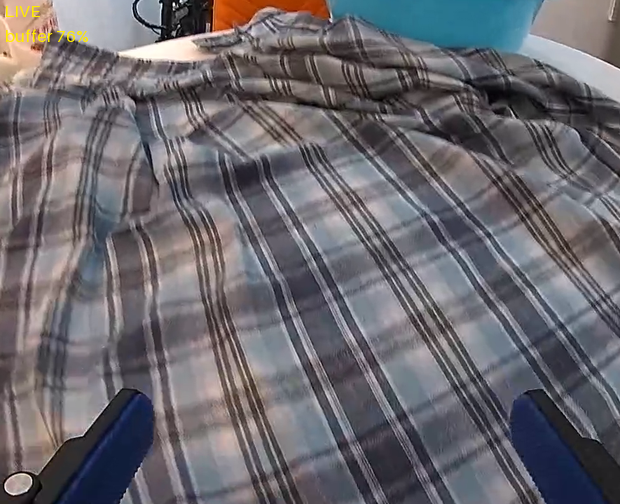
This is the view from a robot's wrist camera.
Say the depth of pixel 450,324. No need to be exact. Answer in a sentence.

From the viewpoint of this photo, pixel 450,324 is 21 centimeters away.

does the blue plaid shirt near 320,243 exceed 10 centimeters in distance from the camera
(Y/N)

Y

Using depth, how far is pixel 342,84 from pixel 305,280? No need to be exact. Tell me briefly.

The Euclidean distance from pixel 342,84 to pixel 305,280 measures 18 centimeters.

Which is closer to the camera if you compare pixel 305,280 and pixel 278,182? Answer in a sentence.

Checking pixel 305,280 against pixel 278,182, the one with less depth is pixel 305,280.

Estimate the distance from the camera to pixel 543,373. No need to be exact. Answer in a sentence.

Relative to the camera, pixel 543,373 sits at a depth of 19 centimeters.

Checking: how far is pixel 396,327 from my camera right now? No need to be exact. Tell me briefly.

The z-distance from the camera to pixel 396,327 is 21 centimeters.

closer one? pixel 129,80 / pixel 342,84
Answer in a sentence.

When pixel 129,80 and pixel 342,84 are compared by distance to the camera, the closer is pixel 342,84.

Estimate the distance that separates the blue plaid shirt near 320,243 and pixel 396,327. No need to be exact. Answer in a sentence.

A string stretched from the blue plaid shirt near 320,243 to pixel 396,327 would measure 7 centimeters.

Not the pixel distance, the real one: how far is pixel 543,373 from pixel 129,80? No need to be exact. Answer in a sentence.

Taking depth into account, pixel 543,373 and pixel 129,80 are 47 centimeters apart.

